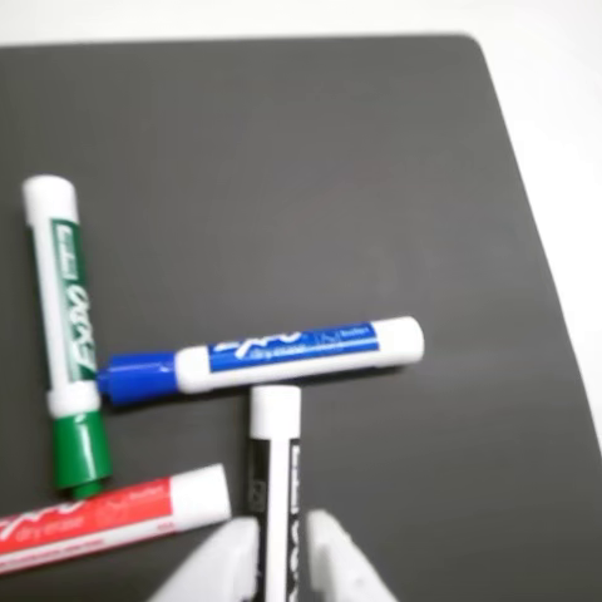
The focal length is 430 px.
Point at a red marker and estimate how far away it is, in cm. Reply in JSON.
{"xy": [49, 533], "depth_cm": 14.3}
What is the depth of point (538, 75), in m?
0.231
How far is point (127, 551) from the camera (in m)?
0.157
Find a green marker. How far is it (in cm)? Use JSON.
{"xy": [68, 326], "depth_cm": 15.8}
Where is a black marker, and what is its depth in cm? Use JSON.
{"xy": [274, 482], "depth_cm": 15.0}
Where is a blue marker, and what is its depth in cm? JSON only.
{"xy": [264, 358], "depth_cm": 15.8}
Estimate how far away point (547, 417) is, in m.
0.178
